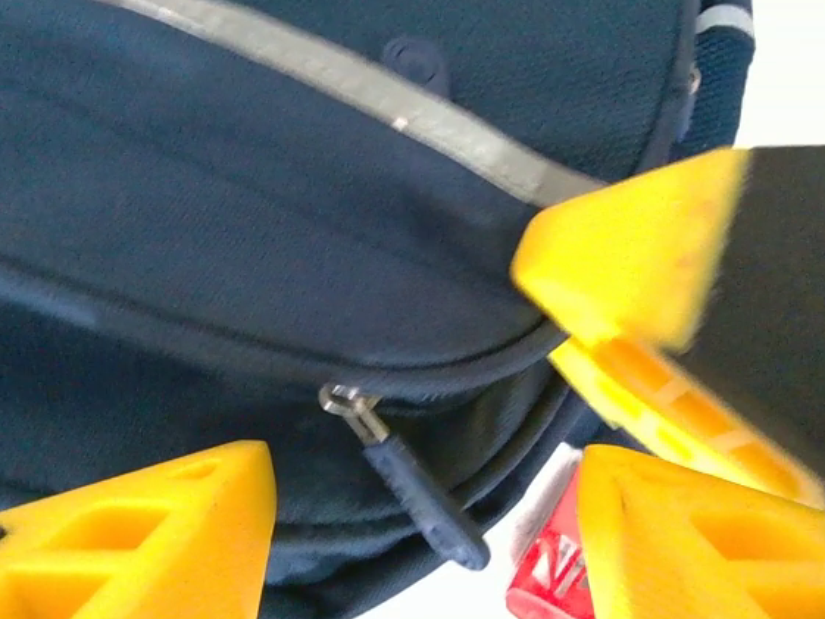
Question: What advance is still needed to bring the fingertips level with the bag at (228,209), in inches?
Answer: 0.8 inches

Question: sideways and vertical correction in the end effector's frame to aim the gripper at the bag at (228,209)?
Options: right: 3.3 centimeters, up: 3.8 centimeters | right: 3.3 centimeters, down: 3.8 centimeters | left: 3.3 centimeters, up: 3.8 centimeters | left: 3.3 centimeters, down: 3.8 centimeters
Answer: left: 3.3 centimeters, up: 3.8 centimeters

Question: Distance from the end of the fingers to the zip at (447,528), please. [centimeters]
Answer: 1.4 centimeters

